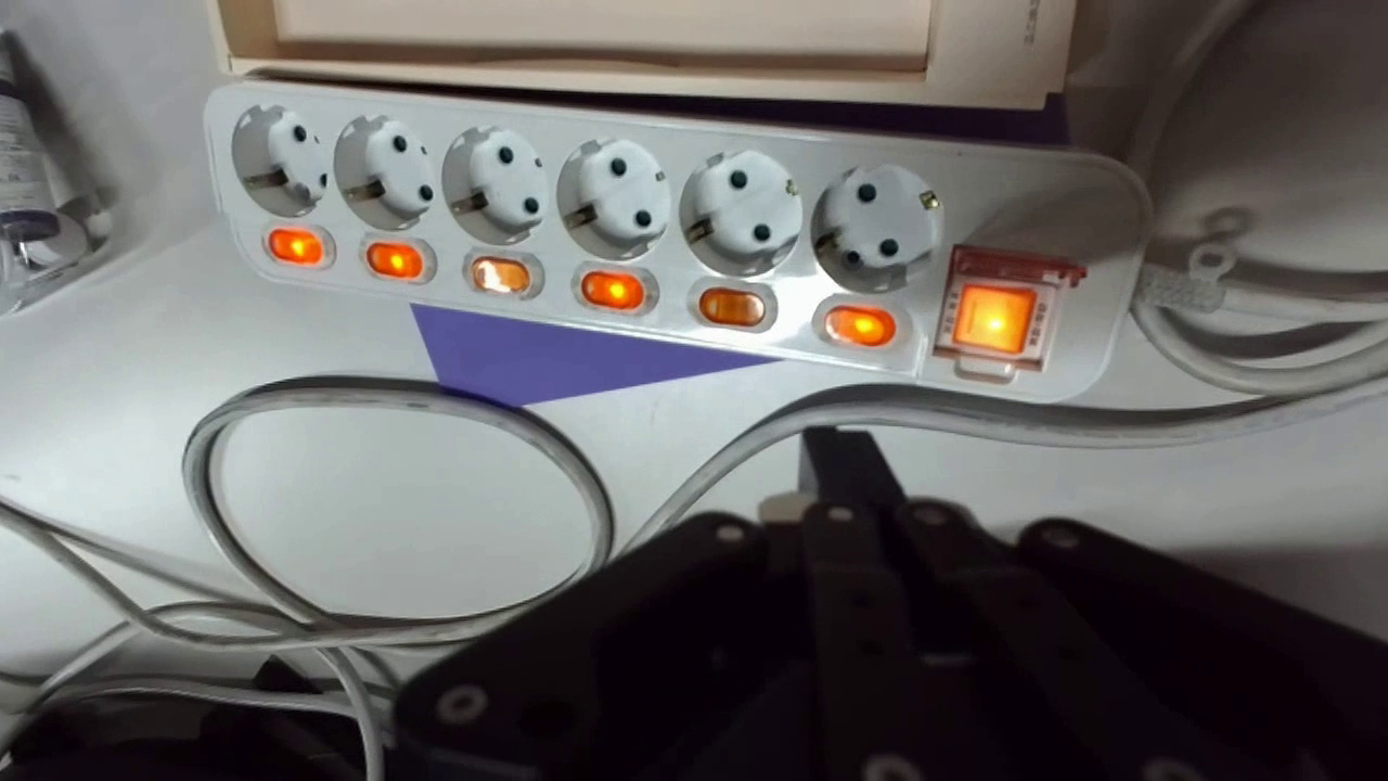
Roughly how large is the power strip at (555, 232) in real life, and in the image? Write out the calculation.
True size ≈ 31.1 cm
Edges: (219, 203), (1134, 283)
Size in the image = √((1134 - 219)² + (283 - 203)²) = 918 px
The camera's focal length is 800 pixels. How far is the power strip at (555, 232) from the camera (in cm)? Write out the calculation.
Distance = focal length · true size / size in the image = 800 · 31.1 / 918 = 27.1 cm
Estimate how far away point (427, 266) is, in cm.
28.5
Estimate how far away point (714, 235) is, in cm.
26.8
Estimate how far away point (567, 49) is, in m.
0.279
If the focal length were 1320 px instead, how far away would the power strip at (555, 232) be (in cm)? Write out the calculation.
Distance = focal length · true size / size in the image = 1320 · 31.1 / 918 = 44.7 cm
